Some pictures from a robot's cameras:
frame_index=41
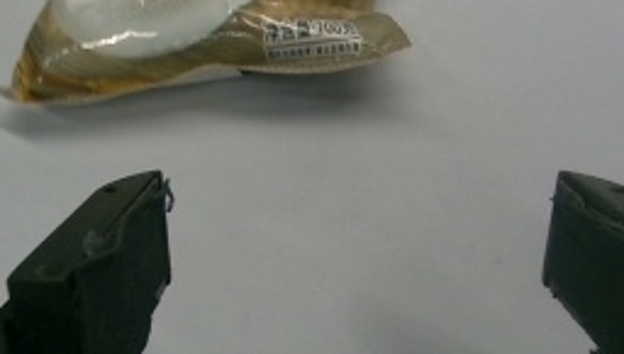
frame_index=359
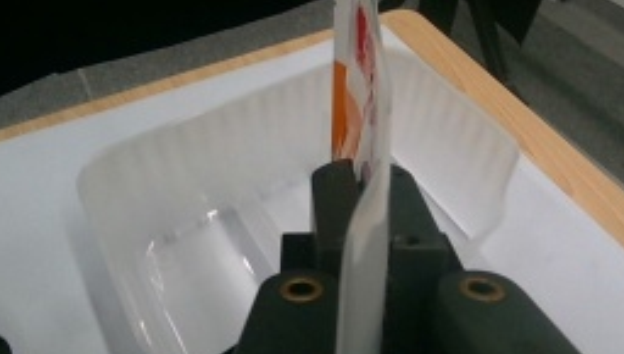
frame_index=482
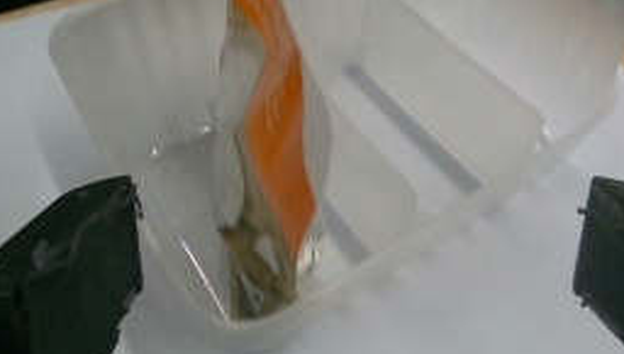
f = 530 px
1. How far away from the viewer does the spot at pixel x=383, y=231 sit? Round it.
0.26 m.
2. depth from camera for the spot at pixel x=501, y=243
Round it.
0.26 m.
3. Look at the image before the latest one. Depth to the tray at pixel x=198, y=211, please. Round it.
0.38 m.
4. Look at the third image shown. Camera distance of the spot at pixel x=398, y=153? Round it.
0.29 m.
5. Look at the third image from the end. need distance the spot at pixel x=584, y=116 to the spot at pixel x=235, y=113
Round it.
0.12 m.
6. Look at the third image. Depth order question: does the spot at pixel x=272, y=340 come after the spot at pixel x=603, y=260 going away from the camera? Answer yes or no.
Yes.
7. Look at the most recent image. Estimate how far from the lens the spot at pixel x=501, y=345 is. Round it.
0.23 m.
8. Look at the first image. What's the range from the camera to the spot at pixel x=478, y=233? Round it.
0.16 m.
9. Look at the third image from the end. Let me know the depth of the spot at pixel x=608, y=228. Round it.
0.08 m.
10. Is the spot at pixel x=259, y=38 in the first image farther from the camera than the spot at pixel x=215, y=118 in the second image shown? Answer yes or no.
No.
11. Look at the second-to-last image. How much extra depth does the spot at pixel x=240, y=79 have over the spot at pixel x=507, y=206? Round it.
0.10 m.
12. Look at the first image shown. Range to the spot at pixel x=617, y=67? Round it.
0.19 m.
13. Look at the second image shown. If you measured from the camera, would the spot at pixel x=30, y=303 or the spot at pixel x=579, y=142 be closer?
The spot at pixel x=30, y=303.
